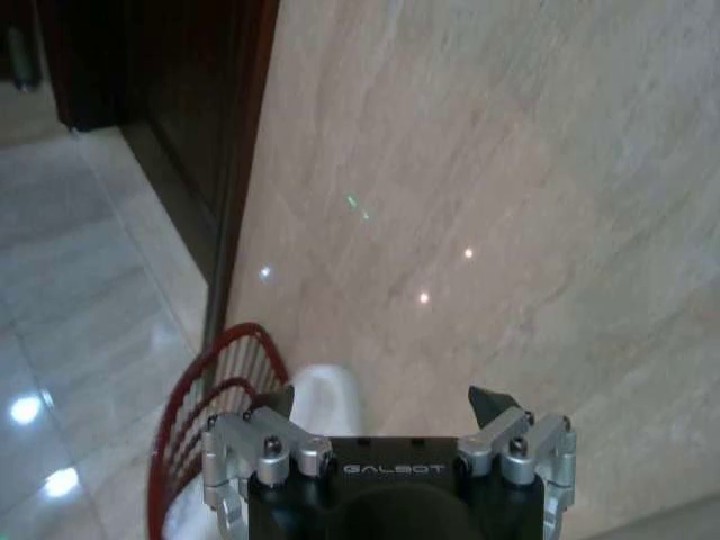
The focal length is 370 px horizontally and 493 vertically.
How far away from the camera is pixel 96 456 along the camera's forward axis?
2.553 ft

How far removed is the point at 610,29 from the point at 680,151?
0.244 ft

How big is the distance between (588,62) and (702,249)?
4.74 inches

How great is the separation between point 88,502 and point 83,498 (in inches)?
0.42

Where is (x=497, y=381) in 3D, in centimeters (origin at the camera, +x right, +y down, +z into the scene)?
(13.3, 8.0, 36.2)

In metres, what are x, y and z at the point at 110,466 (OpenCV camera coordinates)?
(-0.544, 0.309, 0.778)

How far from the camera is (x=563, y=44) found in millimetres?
257

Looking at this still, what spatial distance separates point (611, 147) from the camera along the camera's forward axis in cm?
25.7

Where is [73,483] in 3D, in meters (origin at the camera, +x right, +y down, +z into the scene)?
(-0.598, 0.323, 0.746)

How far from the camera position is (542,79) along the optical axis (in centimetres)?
27.2

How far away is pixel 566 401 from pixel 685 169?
16.5cm

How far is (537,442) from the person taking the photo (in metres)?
0.14

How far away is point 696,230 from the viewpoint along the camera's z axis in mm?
241

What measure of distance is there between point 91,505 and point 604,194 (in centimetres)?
95.5

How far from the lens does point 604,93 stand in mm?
250

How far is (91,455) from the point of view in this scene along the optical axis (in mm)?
775

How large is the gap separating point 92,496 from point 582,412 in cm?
89.7

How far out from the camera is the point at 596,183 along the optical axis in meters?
0.27
